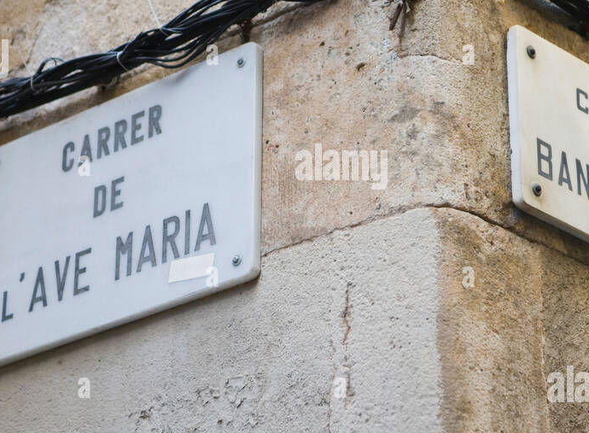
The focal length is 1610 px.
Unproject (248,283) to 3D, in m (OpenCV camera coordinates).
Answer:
(-0.09, 0.13, 3.26)

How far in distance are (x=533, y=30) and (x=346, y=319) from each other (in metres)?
0.79

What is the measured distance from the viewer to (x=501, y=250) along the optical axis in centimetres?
311

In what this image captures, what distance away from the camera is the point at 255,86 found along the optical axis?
3.38 m

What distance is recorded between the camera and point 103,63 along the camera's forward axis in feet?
11.9

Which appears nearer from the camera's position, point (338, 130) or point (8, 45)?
point (338, 130)

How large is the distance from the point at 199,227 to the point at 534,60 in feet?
2.54

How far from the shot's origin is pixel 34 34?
3941 mm

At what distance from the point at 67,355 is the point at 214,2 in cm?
83

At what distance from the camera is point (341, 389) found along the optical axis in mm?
3018

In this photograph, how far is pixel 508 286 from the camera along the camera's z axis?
3.09 m

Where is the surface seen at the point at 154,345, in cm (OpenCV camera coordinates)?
(-29, 27, 337)

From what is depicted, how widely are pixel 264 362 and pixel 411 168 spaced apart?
1.57 feet

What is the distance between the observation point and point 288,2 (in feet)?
11.3

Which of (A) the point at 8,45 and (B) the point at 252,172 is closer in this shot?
(B) the point at 252,172

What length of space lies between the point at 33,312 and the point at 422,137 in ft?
3.33

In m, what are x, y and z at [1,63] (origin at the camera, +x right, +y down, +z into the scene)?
(-0.72, -0.38, 3.98)

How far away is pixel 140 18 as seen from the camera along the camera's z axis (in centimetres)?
372

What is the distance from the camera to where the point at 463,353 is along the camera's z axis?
2937mm

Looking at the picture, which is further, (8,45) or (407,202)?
(8,45)

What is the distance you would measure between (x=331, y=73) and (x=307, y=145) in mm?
159
